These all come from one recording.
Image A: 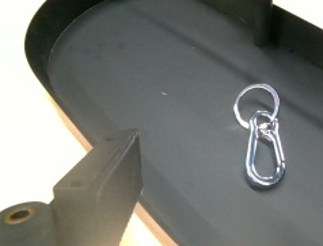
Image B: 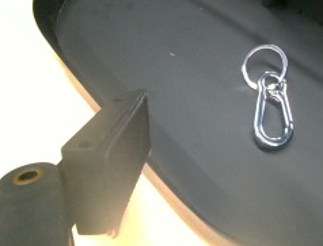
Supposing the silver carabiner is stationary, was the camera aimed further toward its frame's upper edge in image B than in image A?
No
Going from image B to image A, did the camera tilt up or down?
Up
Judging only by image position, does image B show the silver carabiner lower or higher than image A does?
Higher
